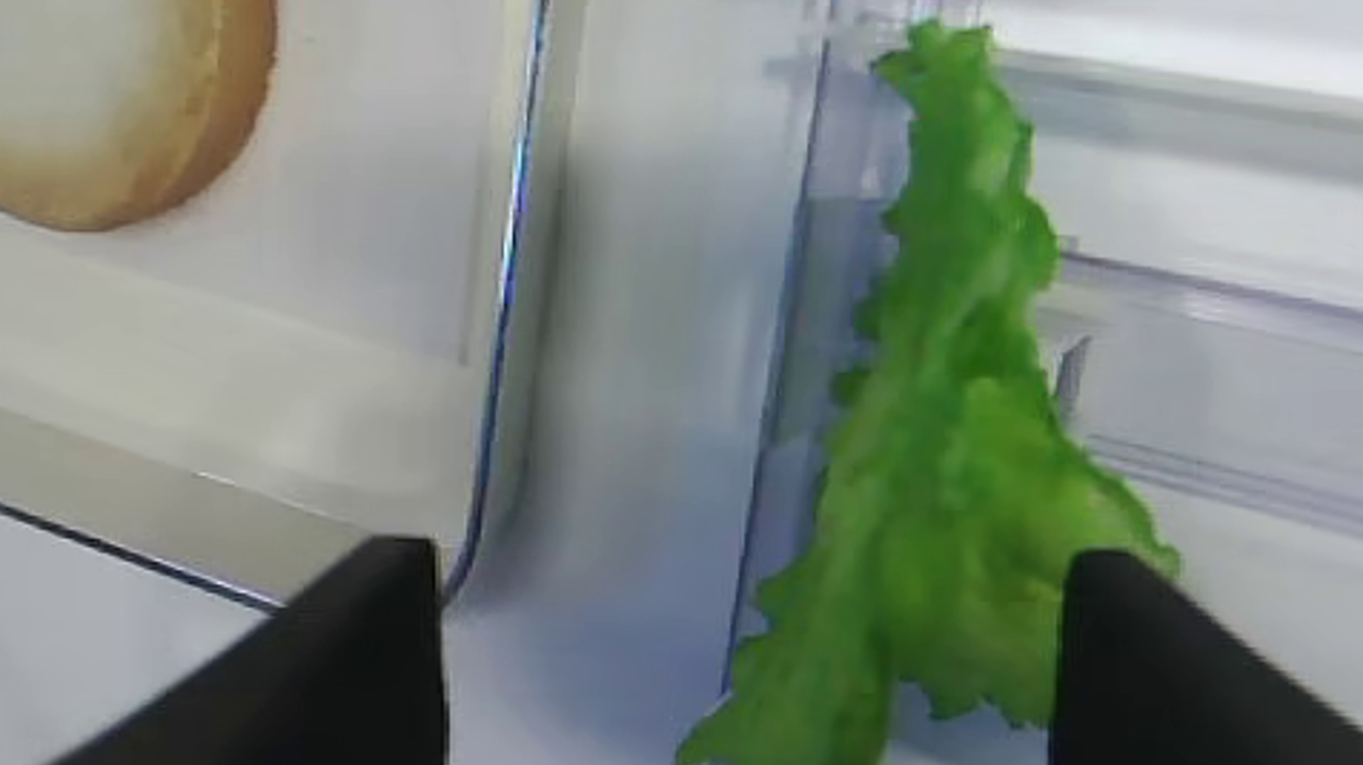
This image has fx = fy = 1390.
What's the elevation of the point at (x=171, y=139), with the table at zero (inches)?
0.8 inches
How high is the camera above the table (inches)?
8.9 inches
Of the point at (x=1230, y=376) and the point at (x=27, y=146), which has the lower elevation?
The point at (x=1230, y=376)
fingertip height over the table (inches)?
4.7 inches
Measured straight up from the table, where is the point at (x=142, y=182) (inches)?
0.8 inches
